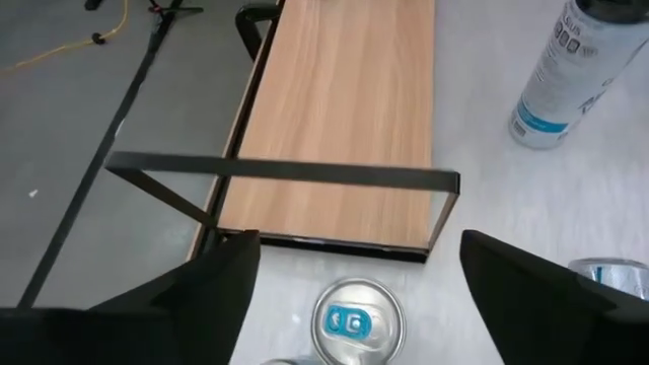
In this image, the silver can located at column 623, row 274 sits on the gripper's right.
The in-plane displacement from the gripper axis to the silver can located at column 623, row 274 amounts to 20 centimeters right and 8 centimeters down.
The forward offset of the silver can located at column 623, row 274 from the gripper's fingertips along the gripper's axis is 10 centimeters.
